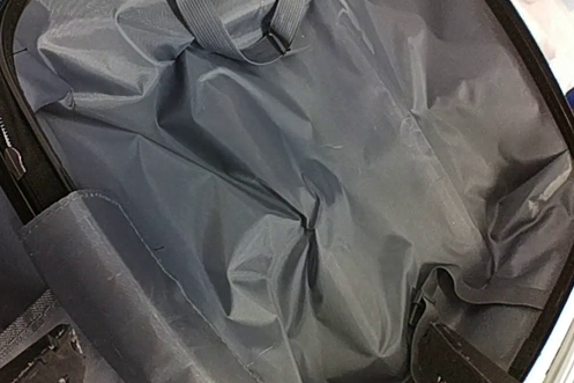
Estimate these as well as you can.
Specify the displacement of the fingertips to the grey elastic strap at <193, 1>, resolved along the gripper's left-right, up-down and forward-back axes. Left: 4.2 cm, up: 7.1 cm and forward: 20.9 cm
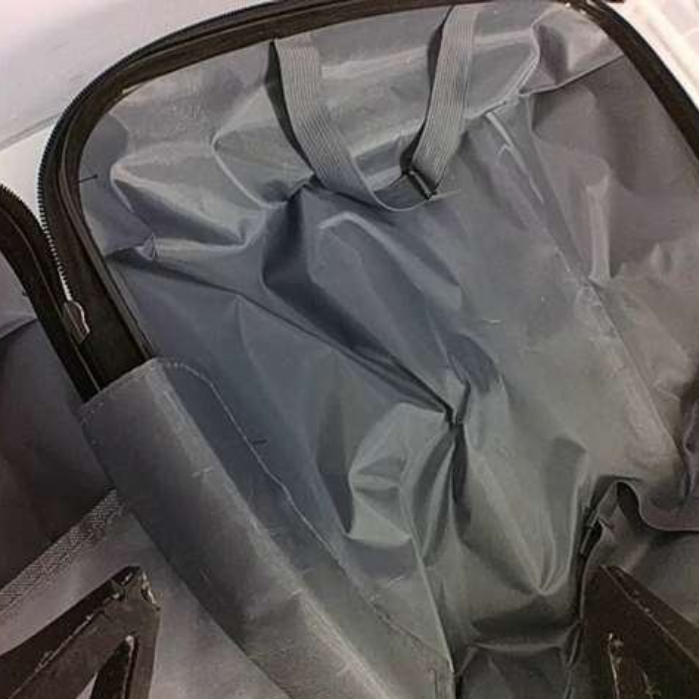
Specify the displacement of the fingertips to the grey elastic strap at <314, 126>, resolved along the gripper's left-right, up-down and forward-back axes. Left: 3.2 cm, up: 8.7 cm and forward: 20.9 cm
